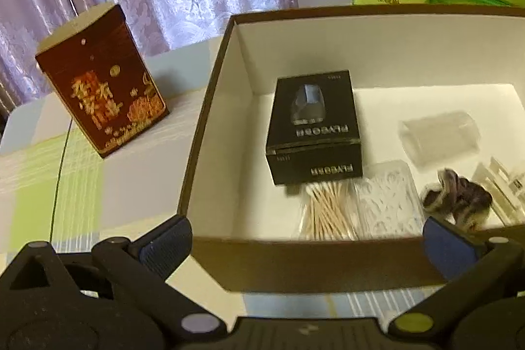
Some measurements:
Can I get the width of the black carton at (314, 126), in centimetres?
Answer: About 7.9 cm.
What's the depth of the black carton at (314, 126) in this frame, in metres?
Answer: Somewhere near 0.313 m.
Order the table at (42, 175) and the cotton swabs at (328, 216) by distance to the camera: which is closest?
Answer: The cotton swabs is in front.
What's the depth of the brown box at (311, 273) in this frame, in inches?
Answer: 9.2 in, roughly.
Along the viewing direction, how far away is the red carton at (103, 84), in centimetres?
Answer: The camera is 33.1 cm from the red carton at (103, 84).
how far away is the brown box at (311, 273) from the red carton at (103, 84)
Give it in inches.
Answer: 10.9 in or so.
